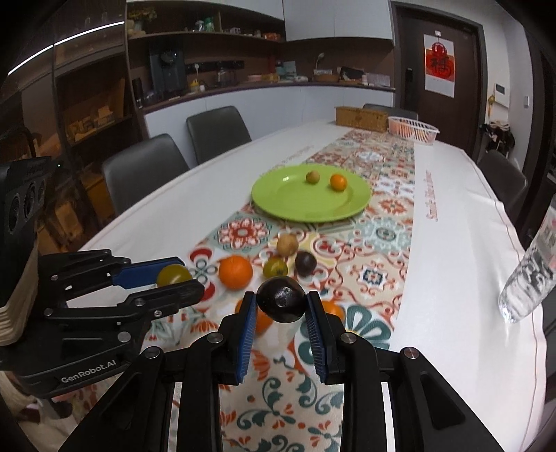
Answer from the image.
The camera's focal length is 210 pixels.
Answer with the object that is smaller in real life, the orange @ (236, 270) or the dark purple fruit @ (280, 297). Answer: The dark purple fruit
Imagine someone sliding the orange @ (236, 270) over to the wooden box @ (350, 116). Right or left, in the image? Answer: Right
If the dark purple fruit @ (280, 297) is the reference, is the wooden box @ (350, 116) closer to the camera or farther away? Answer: Farther
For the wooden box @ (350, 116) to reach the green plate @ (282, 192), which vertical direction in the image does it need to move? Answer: Down
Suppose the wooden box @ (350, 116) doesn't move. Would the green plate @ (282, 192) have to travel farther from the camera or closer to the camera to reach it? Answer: Farther
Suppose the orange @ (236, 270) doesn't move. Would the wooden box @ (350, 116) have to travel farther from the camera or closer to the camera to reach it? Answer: Closer
